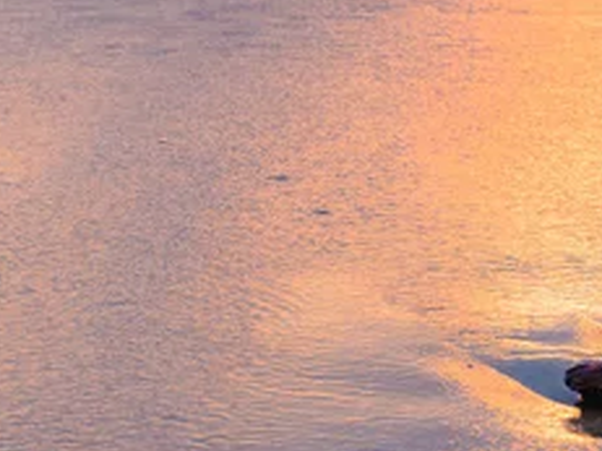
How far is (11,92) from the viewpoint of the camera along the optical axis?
124 inches

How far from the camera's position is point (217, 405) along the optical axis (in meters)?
1.76

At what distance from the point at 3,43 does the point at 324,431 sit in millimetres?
2156

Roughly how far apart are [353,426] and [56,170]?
1084mm

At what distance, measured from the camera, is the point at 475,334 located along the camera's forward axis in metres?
1.97

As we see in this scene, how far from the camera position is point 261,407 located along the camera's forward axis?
1.75 meters

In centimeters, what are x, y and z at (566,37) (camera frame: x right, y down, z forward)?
(63, -45, 389)

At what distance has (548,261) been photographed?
7.31 ft

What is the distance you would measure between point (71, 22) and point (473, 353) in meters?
2.22

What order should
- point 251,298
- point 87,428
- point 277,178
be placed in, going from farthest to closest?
point 277,178, point 251,298, point 87,428

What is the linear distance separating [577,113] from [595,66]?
0.45m

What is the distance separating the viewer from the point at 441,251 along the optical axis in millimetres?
2272

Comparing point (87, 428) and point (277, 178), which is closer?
point (87, 428)

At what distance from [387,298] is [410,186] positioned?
0.53 metres

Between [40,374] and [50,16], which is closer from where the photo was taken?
[40,374]

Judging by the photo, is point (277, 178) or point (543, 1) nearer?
point (277, 178)

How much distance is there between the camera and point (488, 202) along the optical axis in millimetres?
2509

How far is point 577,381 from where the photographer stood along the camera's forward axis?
69.7 inches

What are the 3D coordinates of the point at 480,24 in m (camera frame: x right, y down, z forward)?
(0.44, -0.49, 4.02)

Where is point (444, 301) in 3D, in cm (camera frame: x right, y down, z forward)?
(18, 10, 208)

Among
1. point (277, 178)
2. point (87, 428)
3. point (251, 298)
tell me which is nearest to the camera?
point (87, 428)

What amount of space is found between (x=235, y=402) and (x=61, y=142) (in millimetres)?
1156

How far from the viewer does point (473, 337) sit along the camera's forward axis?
77.2 inches
